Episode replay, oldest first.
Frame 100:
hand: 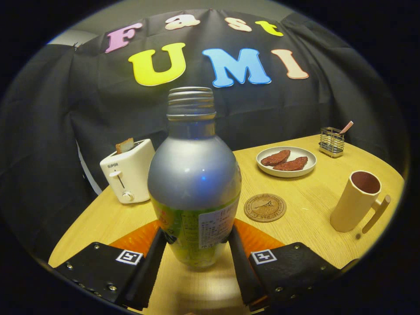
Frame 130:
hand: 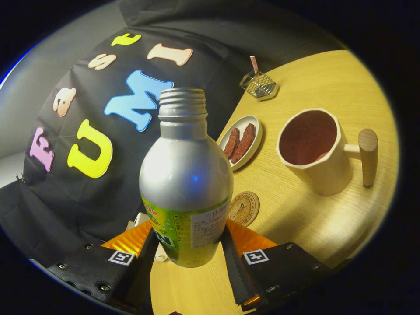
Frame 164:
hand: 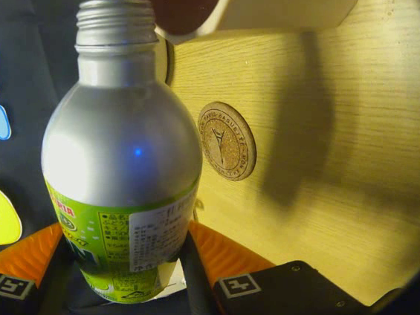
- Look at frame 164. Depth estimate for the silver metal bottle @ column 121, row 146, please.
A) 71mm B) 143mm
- A
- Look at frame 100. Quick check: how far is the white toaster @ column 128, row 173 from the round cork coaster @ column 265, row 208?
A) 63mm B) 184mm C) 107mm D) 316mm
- D
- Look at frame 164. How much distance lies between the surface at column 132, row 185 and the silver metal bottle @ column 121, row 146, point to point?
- 15mm.
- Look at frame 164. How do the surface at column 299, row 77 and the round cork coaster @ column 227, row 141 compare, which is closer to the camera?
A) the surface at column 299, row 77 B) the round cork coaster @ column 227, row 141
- A
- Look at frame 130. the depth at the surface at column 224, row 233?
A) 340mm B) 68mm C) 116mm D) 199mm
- C
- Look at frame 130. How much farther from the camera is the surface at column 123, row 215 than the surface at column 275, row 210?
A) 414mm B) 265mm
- A
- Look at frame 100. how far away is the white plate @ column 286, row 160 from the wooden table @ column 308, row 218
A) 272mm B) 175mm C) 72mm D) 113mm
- A
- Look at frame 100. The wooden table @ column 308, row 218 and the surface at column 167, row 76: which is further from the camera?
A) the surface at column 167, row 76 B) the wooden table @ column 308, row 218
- A
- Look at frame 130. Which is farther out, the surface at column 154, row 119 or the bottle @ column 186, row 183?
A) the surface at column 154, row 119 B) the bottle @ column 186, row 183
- A
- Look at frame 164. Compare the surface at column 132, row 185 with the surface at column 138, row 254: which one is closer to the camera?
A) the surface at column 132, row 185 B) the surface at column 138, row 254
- A
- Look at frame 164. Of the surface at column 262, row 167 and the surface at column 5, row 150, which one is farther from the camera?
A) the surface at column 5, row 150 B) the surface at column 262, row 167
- A
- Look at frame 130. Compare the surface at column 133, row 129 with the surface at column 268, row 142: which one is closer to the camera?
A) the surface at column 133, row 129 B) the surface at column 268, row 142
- B
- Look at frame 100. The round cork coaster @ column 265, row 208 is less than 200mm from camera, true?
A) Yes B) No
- B
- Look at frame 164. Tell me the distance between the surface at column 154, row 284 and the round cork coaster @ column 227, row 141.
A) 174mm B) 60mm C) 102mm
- A
